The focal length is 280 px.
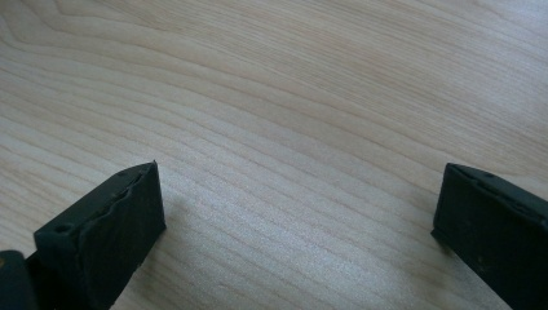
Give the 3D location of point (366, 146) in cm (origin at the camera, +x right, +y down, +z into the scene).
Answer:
(3.6, -0.3, 11.0)

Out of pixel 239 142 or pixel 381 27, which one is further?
pixel 381 27

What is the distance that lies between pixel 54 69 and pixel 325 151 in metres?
0.128

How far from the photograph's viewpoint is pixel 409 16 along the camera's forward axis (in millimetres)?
143

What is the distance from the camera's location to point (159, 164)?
0.351 feet

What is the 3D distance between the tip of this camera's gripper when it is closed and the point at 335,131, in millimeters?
23

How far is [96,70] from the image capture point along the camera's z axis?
128mm

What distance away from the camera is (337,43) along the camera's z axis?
13.4 cm

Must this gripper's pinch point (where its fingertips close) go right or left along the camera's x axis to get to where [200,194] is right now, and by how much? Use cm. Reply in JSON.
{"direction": "left", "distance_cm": 3.5}

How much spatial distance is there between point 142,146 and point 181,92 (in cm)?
2.9

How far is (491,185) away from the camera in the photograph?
65 millimetres

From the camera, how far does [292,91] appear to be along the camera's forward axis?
0.122 meters

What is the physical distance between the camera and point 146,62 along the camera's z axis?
13.0cm

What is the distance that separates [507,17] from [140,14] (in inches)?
7.39

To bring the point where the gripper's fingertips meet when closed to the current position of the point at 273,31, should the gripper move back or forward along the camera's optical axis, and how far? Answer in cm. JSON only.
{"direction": "forward", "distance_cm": 2.6}

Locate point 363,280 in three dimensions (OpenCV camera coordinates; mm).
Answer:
(29, 40, 89)

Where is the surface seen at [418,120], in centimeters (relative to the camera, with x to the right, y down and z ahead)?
(5.9, -1.4, 11.5)

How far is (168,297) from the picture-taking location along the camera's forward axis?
0.088m

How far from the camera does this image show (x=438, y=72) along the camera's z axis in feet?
0.413

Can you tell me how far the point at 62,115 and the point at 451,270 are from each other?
15.8 centimetres

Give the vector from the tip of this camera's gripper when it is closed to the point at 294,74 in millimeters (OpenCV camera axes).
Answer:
(0, -43, 14)

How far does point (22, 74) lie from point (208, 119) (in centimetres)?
9.1

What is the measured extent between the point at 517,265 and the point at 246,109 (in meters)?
0.096

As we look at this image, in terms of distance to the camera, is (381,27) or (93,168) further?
(381,27)

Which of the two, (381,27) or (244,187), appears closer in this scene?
(244,187)
